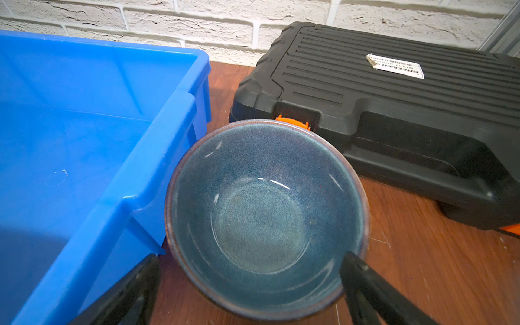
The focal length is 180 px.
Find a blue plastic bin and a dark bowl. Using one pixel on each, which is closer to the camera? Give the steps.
Blue plastic bin: pixel (105, 113), depth ≈ 26.4 cm
Dark bowl: pixel (266, 209), depth ≈ 18.6 cm
Comparison: 18.6 < 26.4
Closer: dark bowl
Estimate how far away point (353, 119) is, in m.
0.169
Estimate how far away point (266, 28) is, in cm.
37.3
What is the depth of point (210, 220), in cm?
16.9
